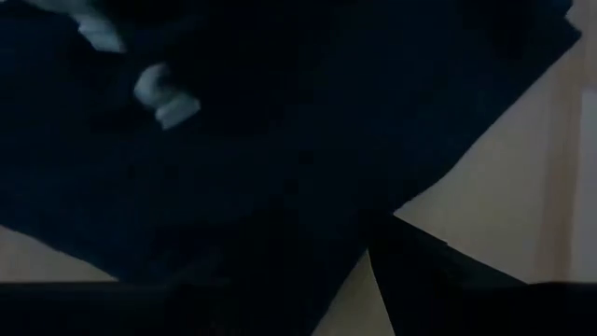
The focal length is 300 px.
The depth at point (340, 293) is 103 mm.
The segment joining point (318, 144) and point (492, 145) has a length of 67 mm.
The picture puts point (77, 230) at a depth of 94 mm.
The distance from the camera to point (90, 212) comes out to 95 mm.
Point (318, 144) sits 108 mm from the camera.
The distance from the camera to point (492, 145) is 114 mm.
